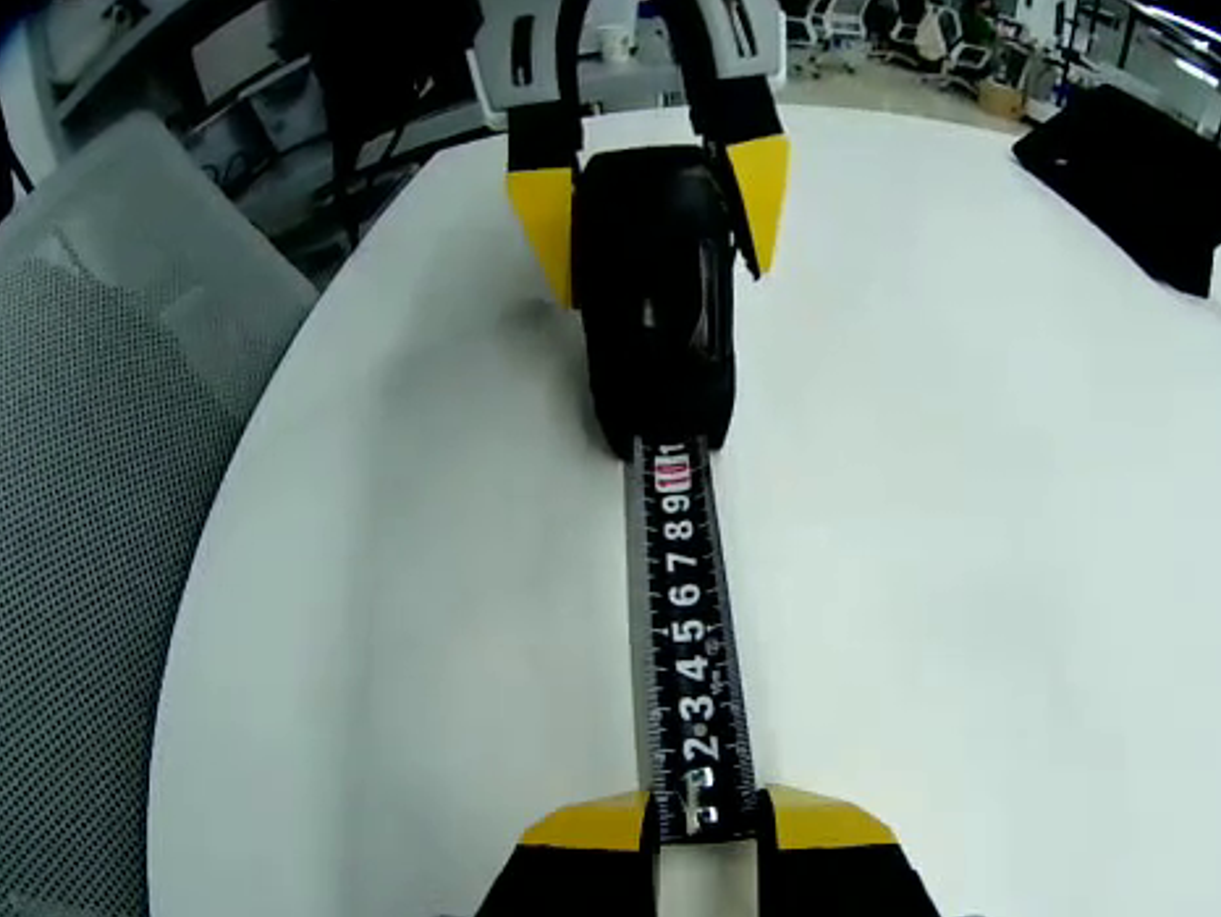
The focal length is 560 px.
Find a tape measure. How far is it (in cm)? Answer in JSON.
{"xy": [698, 748], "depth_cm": 12.1}
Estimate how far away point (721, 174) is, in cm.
14.8
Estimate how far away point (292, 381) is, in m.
0.222
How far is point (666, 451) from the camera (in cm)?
16.6
